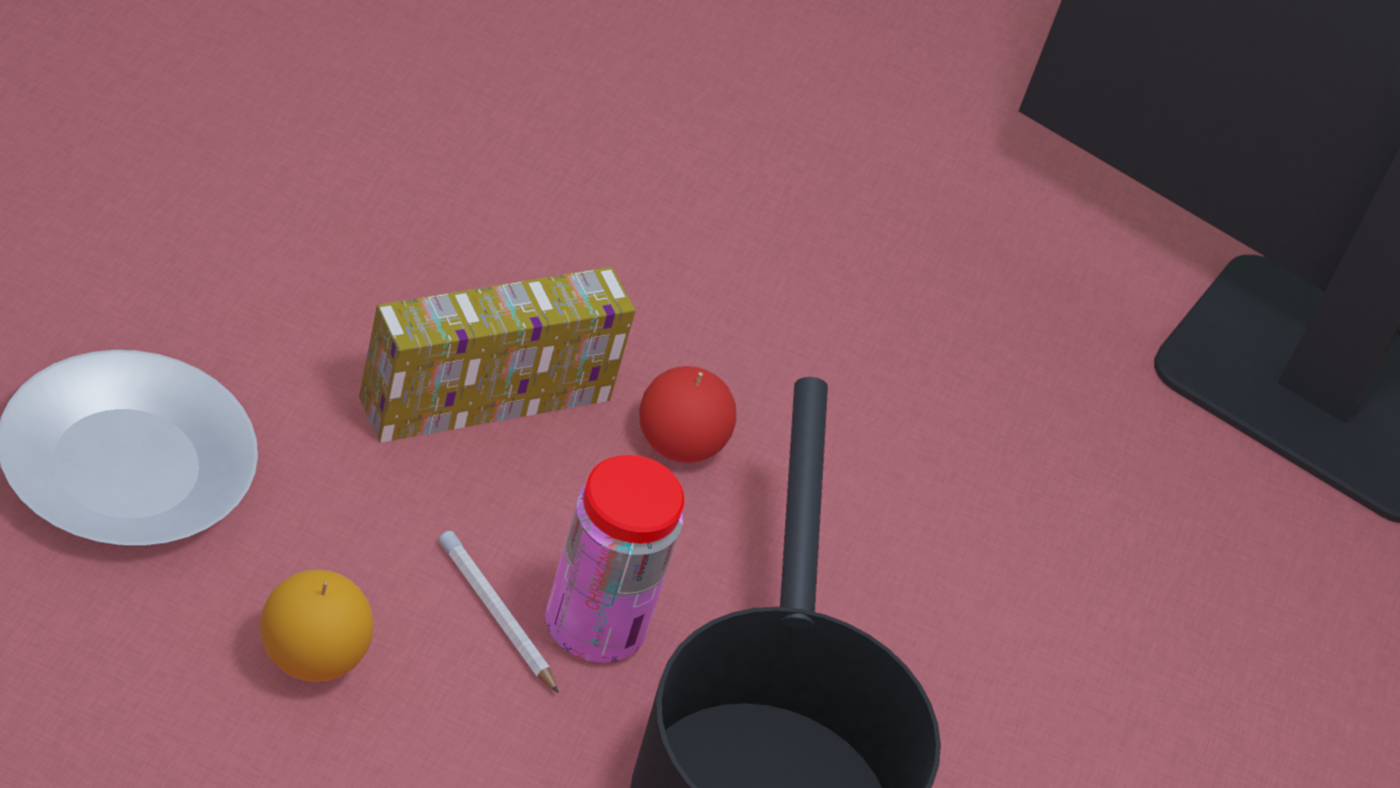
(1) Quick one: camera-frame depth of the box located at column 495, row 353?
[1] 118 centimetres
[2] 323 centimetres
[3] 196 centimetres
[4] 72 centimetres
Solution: 3
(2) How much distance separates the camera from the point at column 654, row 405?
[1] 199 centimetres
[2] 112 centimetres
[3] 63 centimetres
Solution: 1
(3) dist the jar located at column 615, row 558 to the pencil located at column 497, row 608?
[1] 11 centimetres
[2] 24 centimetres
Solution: 1
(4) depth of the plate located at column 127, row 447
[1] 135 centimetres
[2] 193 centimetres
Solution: 2
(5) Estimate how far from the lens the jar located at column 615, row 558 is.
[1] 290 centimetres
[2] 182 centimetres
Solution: 2
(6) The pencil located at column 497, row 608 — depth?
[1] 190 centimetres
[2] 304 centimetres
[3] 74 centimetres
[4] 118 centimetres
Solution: 1
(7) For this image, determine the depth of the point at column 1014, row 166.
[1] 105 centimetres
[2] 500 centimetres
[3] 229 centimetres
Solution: 3
